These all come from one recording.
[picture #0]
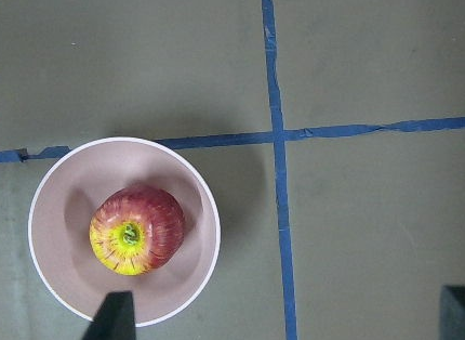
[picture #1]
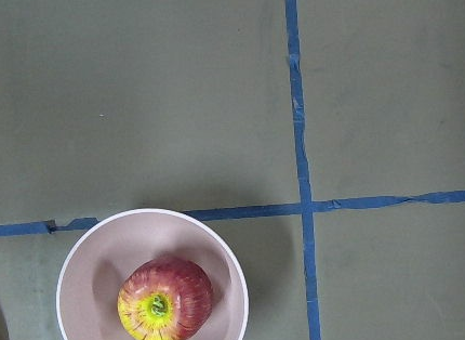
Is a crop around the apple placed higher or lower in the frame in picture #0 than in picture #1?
higher
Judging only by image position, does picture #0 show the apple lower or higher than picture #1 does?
higher
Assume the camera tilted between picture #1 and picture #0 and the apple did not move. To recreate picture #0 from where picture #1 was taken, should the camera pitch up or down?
down
